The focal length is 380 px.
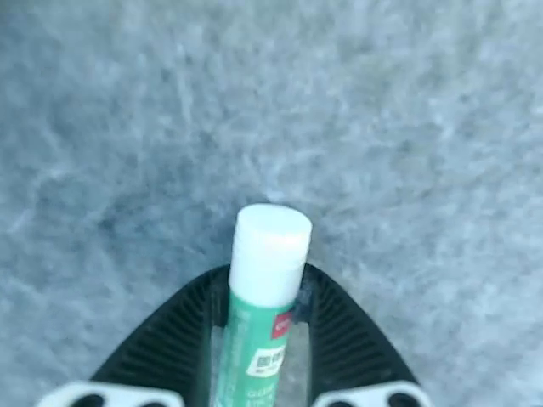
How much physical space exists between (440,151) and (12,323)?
0.14 metres

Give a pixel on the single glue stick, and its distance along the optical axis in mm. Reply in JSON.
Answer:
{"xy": [269, 241], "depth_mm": 95}

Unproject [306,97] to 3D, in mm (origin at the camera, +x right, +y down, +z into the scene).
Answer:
(9, -26, 94)

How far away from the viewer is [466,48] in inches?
3.58

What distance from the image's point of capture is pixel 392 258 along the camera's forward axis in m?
0.12

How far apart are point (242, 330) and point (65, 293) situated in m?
0.06

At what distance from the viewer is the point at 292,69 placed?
0.299 ft

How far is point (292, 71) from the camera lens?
3.59 inches

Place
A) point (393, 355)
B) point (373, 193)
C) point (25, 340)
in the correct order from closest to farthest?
point (393, 355) → point (373, 193) → point (25, 340)

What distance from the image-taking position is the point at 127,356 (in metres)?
0.09

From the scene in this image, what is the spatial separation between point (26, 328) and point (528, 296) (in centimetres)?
16.8

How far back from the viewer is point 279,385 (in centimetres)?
14.5

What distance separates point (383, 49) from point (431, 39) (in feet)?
0.04

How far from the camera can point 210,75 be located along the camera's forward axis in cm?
9.1

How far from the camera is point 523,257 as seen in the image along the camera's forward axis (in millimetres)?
122

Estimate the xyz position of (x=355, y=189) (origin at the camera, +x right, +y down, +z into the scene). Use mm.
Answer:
(24, -4, 107)

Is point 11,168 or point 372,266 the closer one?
point 11,168

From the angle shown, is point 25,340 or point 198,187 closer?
point 198,187
